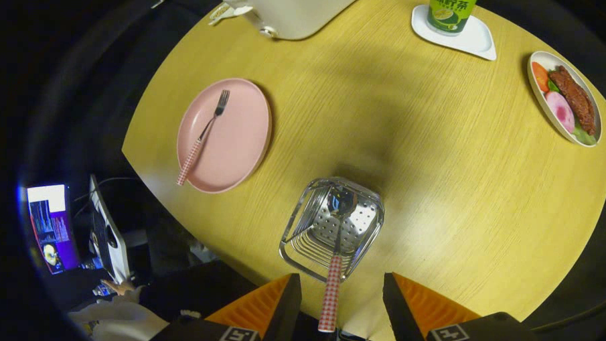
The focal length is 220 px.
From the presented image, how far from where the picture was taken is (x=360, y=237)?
0.834 ft

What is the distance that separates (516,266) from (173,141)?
0.667 metres

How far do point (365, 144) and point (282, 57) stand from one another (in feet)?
0.739

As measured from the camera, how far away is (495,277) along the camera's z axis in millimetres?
183

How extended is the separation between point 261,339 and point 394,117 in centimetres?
28.5

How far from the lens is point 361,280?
0.846 ft

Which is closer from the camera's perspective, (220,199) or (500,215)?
(500,215)

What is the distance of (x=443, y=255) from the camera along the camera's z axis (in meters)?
0.220

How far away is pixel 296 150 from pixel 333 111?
0.259ft

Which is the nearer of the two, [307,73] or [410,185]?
[410,185]

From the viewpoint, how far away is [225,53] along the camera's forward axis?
380mm

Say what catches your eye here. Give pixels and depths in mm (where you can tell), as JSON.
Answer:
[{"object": "pink plate", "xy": [241, 146], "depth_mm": 333}, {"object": "white coaster", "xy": [480, 38]}, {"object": "screen", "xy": [51, 226]}, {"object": "fork", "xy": [205, 131], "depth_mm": 362}, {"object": "spoon", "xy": [333, 273]}, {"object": "wire cutlery holder", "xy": [313, 250]}]

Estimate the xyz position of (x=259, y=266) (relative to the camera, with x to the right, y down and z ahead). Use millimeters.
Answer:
(-76, 171, 317)

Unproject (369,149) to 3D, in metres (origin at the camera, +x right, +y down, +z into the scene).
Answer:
(0.083, -0.032, 0.267)

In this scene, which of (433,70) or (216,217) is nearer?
(433,70)

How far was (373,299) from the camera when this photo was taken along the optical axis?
0.815 feet

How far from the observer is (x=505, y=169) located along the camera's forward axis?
0.195 metres

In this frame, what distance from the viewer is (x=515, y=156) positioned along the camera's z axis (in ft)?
0.617
